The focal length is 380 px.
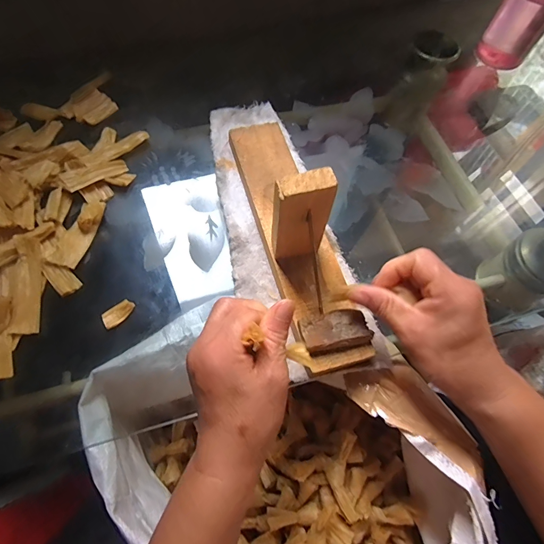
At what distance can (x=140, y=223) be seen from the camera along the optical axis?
382 mm

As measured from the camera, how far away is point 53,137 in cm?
41.3

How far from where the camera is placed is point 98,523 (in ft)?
1.14

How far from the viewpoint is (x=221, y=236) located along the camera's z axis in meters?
0.39

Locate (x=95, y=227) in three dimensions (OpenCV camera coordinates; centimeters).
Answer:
(-18.2, -4.6, 37.1)

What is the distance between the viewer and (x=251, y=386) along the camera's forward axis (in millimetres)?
248

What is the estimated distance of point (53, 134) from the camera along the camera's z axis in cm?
41.5

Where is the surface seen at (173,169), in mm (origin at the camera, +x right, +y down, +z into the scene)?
(-114, -119, 416)

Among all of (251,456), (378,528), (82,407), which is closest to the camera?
(251,456)

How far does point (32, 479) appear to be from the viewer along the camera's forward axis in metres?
0.53

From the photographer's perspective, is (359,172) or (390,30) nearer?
(359,172)

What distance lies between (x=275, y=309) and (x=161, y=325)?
134 millimetres

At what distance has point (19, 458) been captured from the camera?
1.691 feet

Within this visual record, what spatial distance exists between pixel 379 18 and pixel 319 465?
1.932 feet

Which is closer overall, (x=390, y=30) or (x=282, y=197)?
(x=282, y=197)

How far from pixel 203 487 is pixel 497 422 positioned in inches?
8.10

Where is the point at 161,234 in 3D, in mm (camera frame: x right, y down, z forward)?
(-115, -39, 378)

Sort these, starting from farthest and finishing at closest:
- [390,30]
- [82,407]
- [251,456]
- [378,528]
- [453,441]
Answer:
[390,30]
[378,528]
[82,407]
[453,441]
[251,456]

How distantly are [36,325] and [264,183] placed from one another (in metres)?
0.25

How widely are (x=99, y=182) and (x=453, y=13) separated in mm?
583

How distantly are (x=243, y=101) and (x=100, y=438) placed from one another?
0.42 meters

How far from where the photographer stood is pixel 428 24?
56.1 centimetres

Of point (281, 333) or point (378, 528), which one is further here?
point (378, 528)
